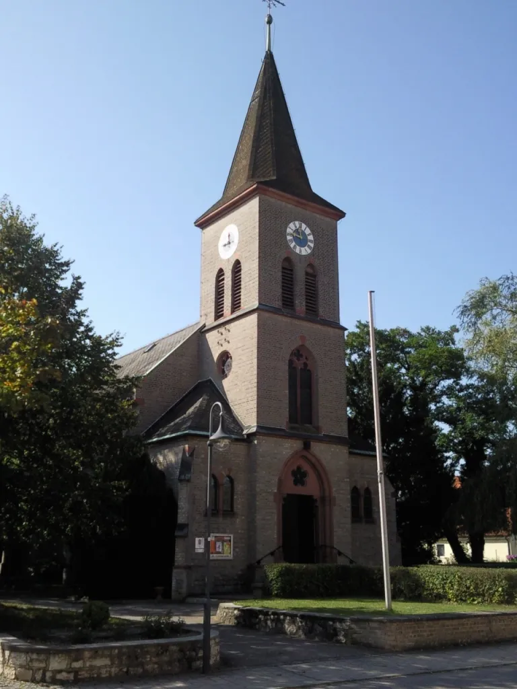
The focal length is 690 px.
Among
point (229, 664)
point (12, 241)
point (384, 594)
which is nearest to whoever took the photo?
point (229, 664)

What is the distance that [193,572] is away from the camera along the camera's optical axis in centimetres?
2525

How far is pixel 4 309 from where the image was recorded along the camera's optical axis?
601 inches

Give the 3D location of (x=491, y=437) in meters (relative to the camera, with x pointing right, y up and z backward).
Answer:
(12.47, -5.00, -36.84)

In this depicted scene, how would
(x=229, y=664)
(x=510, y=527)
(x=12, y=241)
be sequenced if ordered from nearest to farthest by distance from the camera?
(x=229, y=664) < (x=12, y=241) < (x=510, y=527)

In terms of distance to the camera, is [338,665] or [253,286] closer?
[338,665]

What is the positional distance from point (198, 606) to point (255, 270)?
47.7 feet

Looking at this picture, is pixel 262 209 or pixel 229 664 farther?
pixel 262 209

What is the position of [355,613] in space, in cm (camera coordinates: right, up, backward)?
(246, -686, -1752)

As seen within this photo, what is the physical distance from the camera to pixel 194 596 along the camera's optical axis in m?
24.9

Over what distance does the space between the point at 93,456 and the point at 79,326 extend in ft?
13.8

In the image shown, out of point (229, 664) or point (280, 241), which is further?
point (280, 241)

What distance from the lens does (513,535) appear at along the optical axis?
1231 inches

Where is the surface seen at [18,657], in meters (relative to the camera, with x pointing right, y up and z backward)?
(-3.94, -5.14, -11.27)

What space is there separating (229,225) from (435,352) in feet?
51.4

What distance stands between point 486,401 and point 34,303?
86.3 ft

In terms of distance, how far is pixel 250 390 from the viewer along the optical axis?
95.7ft

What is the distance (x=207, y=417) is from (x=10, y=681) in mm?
17625

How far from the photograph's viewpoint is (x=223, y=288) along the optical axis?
33.1 m

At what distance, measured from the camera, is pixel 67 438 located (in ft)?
66.3

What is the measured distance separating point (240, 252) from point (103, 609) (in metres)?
21.1

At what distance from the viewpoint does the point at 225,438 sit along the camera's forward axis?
13820 millimetres

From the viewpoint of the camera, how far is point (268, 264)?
31094mm
